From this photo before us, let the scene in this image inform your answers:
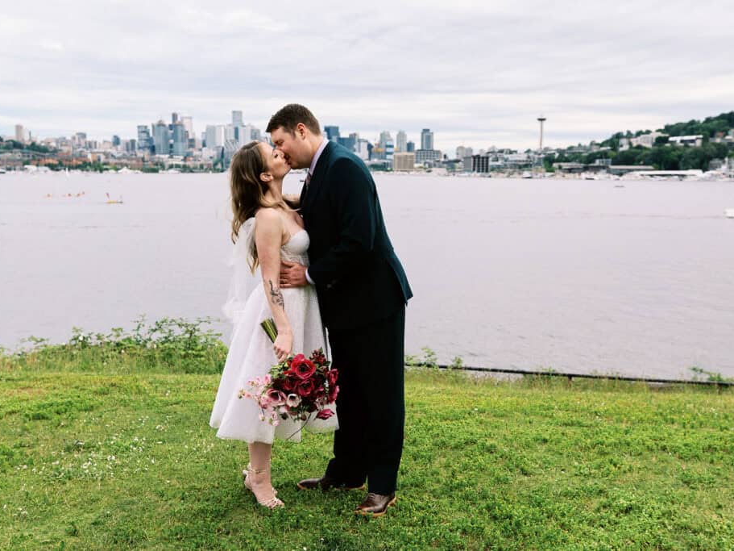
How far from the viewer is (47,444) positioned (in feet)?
21.6

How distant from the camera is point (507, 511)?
5150mm

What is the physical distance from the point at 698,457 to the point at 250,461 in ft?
12.6

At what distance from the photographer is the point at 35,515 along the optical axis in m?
5.14

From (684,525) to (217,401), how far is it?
3.31m

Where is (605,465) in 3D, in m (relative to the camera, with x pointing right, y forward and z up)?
(1.99, 6.05, -1.59)

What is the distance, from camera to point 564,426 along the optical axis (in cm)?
723

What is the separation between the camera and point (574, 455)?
6329 millimetres

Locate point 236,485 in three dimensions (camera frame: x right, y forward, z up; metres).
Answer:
(-1.02, 5.68, -1.63)

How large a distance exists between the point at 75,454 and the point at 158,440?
72 cm

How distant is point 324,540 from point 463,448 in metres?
2.05

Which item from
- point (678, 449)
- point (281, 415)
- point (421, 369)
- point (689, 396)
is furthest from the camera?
point (421, 369)

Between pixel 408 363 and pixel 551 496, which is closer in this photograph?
pixel 551 496

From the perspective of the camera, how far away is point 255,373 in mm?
4852

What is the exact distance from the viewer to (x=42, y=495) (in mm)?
5440

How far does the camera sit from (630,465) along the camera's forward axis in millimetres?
6040

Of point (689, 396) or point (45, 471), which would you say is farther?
point (689, 396)

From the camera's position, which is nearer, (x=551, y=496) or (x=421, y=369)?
(x=551, y=496)

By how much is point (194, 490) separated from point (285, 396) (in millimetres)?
1568

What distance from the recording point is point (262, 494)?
17.3 feet

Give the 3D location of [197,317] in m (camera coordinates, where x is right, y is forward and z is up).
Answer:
(-5.05, 21.76, -1.25)

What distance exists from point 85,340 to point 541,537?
1165 centimetres

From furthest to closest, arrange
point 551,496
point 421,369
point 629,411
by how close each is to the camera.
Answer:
point 421,369
point 629,411
point 551,496
